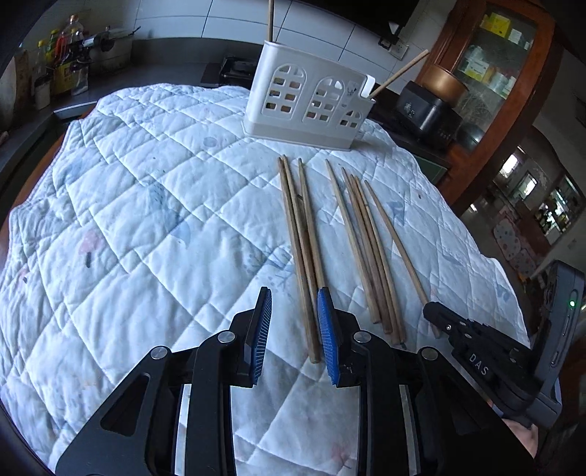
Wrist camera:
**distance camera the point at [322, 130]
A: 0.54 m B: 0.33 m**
B: 0.33 m

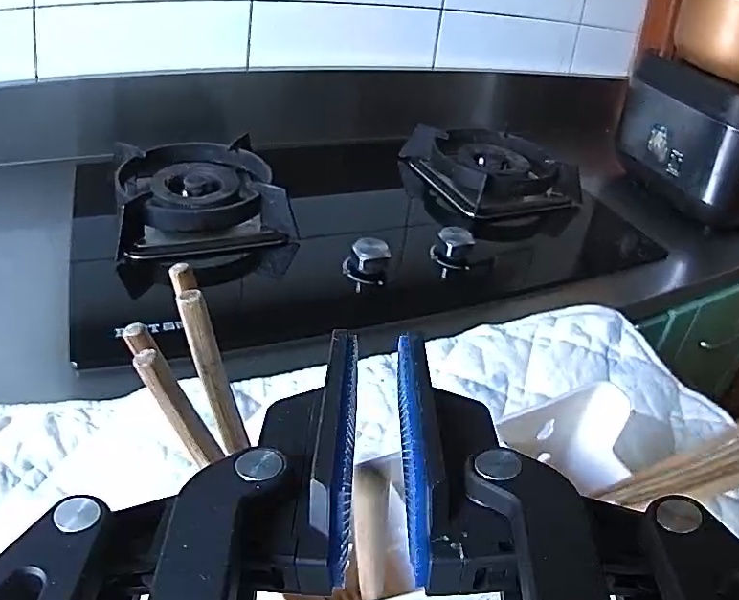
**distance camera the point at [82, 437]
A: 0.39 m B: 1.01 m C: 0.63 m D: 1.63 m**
A: 0.39 m

